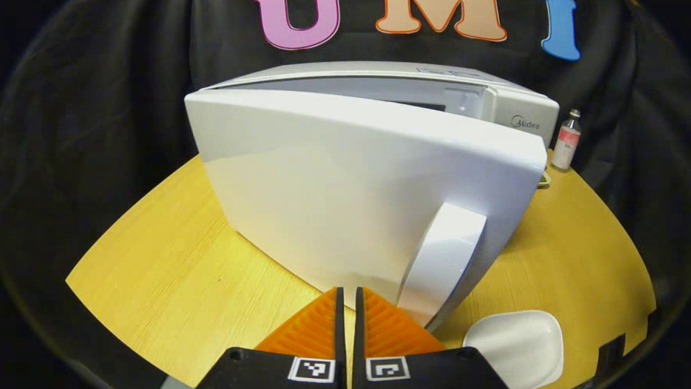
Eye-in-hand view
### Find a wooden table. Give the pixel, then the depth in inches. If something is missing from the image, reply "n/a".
x=180, y=275, 11.1 inches

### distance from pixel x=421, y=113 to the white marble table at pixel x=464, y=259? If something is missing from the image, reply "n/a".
n/a

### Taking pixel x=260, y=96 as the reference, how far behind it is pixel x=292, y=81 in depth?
2.6 inches

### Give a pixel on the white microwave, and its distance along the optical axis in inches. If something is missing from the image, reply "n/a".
x=350, y=191, 5.4 inches

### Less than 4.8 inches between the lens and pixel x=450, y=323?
no

